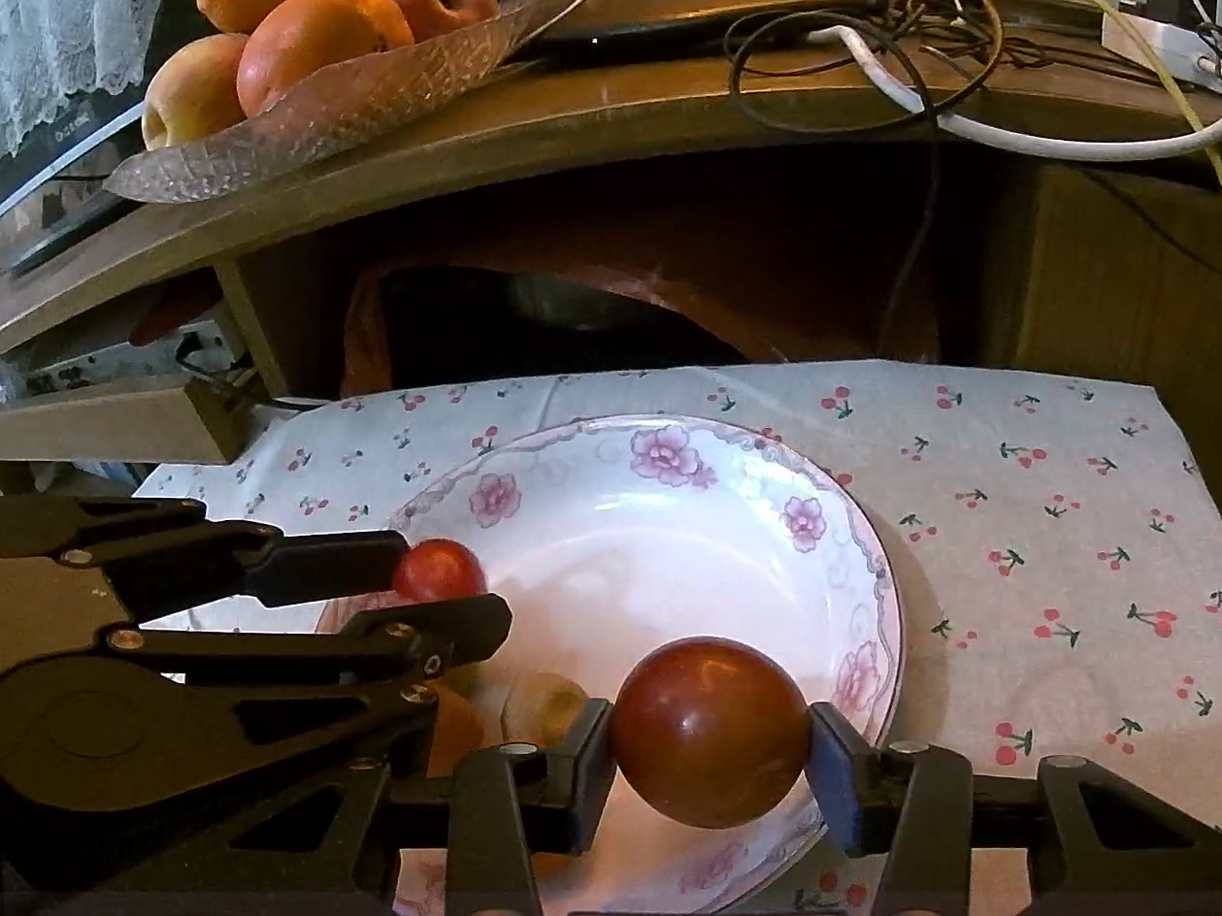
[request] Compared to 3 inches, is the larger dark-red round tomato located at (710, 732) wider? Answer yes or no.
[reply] no
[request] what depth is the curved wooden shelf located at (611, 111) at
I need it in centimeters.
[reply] 23.5 centimeters
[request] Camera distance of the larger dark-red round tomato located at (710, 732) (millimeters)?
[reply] 121 millimeters
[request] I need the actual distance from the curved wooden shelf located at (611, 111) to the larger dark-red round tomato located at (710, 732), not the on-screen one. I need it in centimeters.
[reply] 22.9 centimeters
